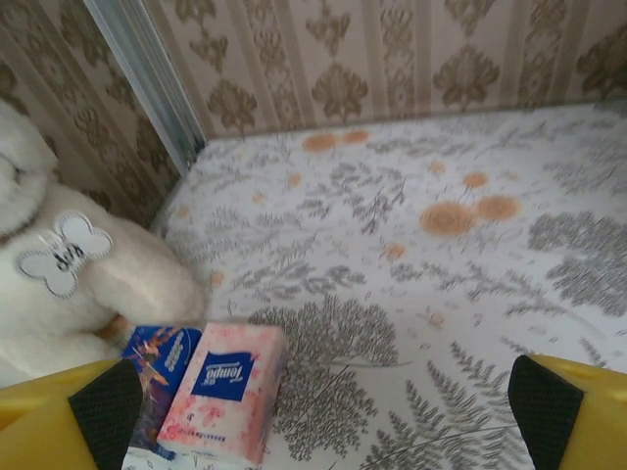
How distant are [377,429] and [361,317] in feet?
0.239

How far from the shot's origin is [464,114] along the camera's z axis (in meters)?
0.445

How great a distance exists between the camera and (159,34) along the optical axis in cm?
44.0

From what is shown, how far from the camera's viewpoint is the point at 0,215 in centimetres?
19.3

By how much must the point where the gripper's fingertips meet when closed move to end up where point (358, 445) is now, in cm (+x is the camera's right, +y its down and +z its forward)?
(2.1, 8.0, 11.4)

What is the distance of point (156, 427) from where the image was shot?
8.27 inches

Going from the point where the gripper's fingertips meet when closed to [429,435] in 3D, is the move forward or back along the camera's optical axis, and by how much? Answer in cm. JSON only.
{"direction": "forward", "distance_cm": 11.0}

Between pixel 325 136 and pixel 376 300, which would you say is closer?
pixel 376 300

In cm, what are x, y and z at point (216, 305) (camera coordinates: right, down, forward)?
(-7.9, 5.4, 29.7)

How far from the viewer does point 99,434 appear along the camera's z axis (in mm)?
79

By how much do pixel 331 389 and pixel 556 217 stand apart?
21.1 centimetres

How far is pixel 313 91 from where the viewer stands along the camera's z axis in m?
0.461

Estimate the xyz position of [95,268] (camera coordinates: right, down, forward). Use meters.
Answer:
(-0.141, 0.021, 0.240)

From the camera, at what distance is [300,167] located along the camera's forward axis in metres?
0.403

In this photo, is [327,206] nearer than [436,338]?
No

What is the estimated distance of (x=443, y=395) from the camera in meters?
0.216

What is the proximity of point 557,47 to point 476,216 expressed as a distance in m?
0.223

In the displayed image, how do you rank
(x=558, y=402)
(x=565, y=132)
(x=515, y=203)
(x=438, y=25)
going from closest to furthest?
(x=558, y=402) < (x=515, y=203) < (x=565, y=132) < (x=438, y=25)

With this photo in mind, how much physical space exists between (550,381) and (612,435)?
0.051 feet

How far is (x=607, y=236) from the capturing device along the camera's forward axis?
0.266m

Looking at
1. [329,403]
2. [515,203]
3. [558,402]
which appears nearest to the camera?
[558,402]

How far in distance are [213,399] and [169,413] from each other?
0.085ft

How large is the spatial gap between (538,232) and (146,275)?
284 millimetres

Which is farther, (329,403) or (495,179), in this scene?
(495,179)

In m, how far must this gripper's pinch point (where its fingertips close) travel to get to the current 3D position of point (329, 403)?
0.148

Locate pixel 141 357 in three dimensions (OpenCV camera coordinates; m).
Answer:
(-0.112, 0.078, 0.242)

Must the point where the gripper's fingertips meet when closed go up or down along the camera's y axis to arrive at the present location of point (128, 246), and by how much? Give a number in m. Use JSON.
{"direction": "up", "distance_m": 0.027}
